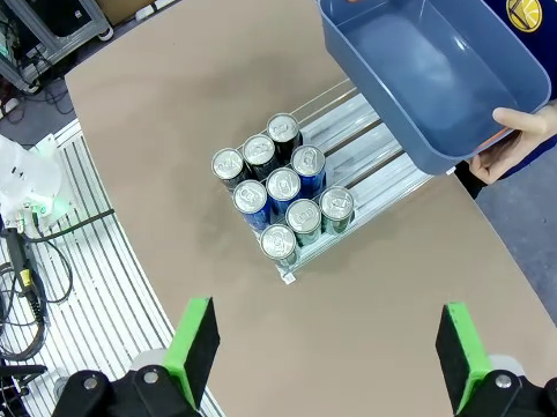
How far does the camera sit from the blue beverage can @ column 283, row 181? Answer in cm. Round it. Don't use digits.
sixty-two centimetres

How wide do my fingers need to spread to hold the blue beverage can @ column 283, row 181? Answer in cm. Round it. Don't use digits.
five centimetres

